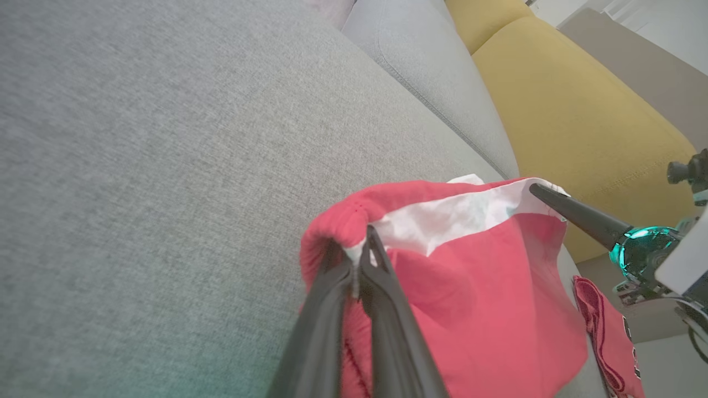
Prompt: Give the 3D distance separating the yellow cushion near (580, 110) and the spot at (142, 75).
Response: I'd say 39.0in.

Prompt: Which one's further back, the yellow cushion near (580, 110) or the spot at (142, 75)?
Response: My answer is the yellow cushion near (580, 110).

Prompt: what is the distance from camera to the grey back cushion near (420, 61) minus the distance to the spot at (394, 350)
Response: The gap is 20.1in.

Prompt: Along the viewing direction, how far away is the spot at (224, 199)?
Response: Close to 4.9in.

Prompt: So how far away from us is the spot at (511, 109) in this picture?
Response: Close to 38.0in.

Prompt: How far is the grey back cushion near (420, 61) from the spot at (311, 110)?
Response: Best guess: 19.3in.

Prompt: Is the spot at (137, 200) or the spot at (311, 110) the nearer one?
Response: The spot at (137, 200).

